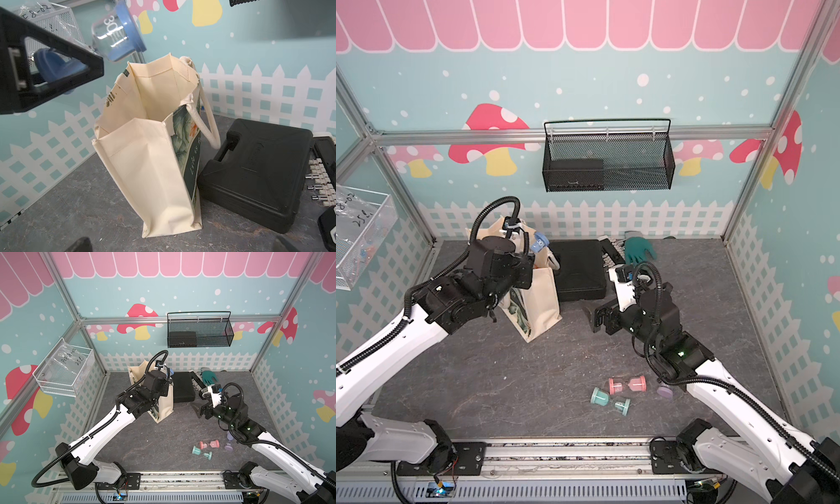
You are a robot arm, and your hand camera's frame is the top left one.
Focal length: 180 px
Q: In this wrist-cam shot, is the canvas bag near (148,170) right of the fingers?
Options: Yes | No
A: No
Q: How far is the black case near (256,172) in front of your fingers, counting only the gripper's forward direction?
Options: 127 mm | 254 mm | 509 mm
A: 254 mm
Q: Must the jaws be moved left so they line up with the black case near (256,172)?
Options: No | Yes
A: No
